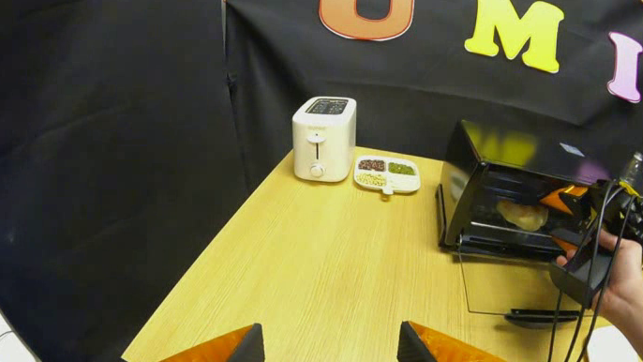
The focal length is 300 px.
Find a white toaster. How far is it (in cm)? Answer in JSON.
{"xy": [323, 120], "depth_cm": 54.8}
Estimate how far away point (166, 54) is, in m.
0.525
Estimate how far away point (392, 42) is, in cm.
70.1
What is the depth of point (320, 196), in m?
0.595
